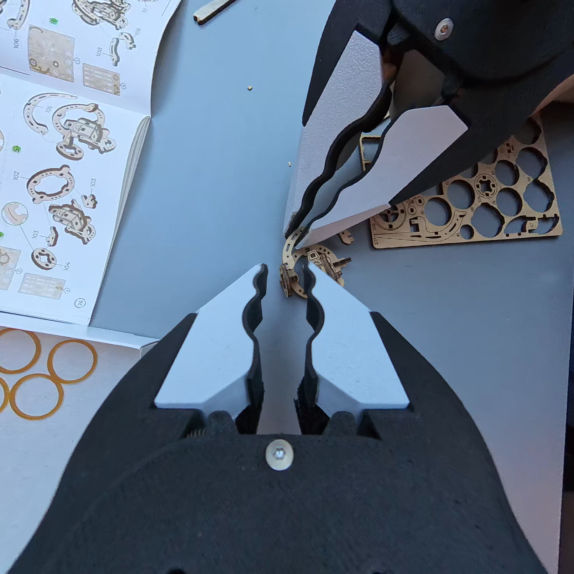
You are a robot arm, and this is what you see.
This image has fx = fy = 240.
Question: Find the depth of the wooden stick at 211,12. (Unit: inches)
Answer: 7.4

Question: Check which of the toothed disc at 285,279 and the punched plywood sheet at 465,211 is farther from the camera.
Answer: punched plywood sheet

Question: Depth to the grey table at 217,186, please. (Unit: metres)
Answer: 0.179

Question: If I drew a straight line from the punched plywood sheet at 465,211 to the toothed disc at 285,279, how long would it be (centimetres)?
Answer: 17.0

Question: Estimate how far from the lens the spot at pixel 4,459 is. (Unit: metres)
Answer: 0.143

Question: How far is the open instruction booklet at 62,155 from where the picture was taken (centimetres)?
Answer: 15.7

